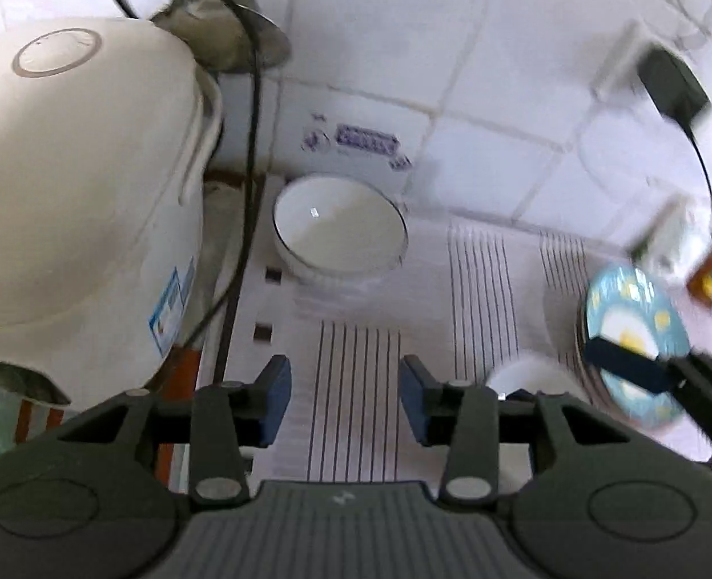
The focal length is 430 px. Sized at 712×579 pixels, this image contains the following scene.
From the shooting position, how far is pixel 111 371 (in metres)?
0.237

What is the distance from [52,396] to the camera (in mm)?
231

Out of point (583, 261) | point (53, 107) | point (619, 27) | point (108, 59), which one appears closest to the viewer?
point (53, 107)

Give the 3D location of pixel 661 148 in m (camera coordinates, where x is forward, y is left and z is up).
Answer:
(0.395, -0.369, 0.161)

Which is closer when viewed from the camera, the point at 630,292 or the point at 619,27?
the point at 619,27

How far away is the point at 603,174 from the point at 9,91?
0.574 m

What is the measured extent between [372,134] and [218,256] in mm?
197

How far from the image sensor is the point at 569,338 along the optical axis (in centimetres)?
44.7

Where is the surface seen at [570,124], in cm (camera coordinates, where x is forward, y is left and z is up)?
(38.6, -22.9, 17.0)

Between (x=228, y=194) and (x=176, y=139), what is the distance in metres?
0.223

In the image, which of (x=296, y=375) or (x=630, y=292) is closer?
(x=296, y=375)

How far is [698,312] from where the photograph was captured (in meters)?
0.544

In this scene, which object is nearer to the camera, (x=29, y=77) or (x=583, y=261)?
(x=29, y=77)

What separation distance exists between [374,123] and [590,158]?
0.254 m

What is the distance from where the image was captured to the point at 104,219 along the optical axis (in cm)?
16.6

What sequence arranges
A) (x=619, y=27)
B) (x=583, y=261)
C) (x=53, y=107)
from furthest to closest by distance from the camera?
(x=583, y=261) > (x=619, y=27) > (x=53, y=107)

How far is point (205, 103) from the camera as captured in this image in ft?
0.918

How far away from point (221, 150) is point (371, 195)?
0.569ft

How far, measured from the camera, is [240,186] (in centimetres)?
44.9

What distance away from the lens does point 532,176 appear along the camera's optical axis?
17.89 inches

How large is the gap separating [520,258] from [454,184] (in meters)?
0.120

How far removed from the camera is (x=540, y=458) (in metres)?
0.077

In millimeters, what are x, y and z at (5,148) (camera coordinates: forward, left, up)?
(152, 177, 69)
